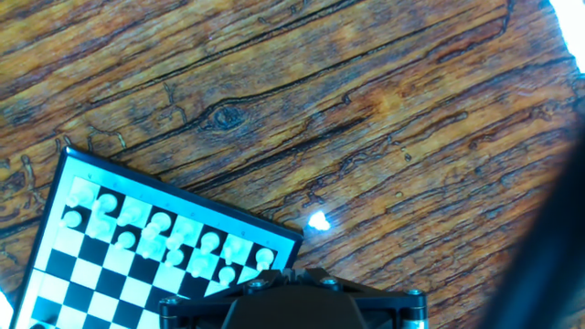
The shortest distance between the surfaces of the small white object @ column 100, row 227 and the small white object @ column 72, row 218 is 0.9 centimetres.
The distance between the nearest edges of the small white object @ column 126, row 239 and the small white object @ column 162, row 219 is 2.1 centimetres.
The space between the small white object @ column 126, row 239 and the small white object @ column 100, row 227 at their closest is 1.0 centimetres.
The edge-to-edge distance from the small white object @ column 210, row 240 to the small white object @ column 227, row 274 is 2.0 centimetres.
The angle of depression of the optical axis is 81°.
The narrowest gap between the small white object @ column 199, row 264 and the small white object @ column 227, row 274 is 1.1 centimetres.
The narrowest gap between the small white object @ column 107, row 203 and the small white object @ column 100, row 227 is 0.9 centimetres.
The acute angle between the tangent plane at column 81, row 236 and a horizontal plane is 2°.
